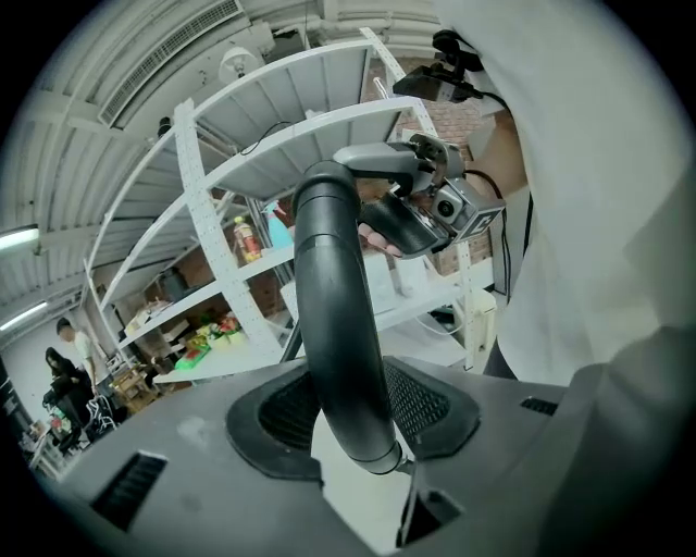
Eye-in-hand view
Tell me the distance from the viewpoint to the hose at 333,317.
92 mm

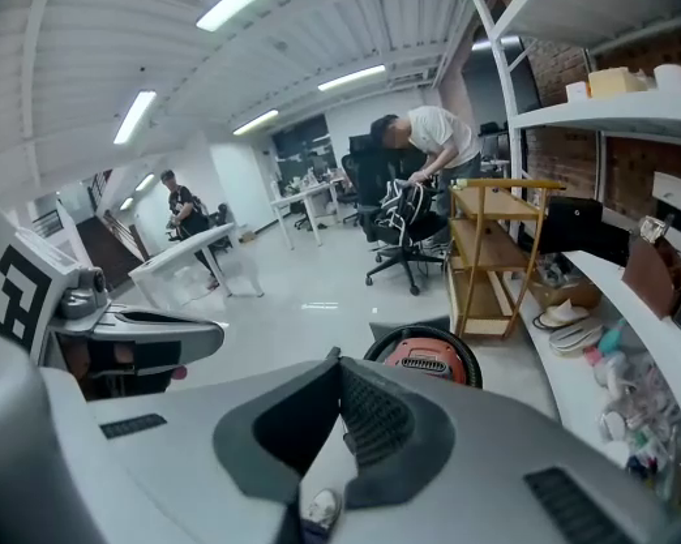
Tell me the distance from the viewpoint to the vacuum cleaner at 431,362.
429 mm

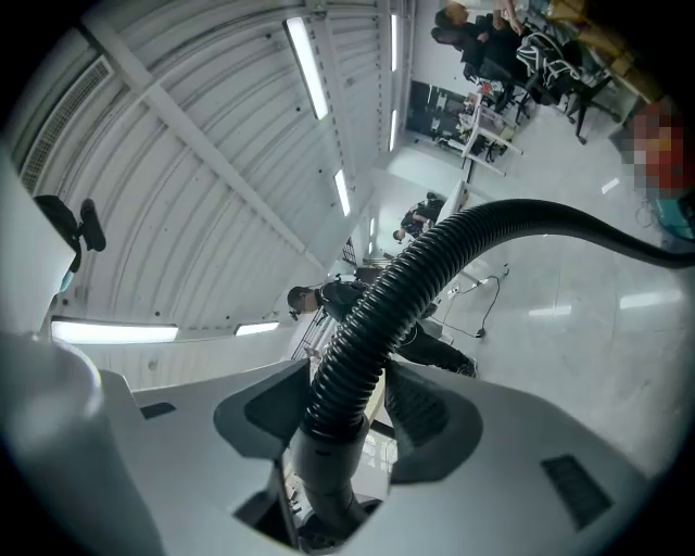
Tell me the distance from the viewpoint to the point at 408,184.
3967 mm

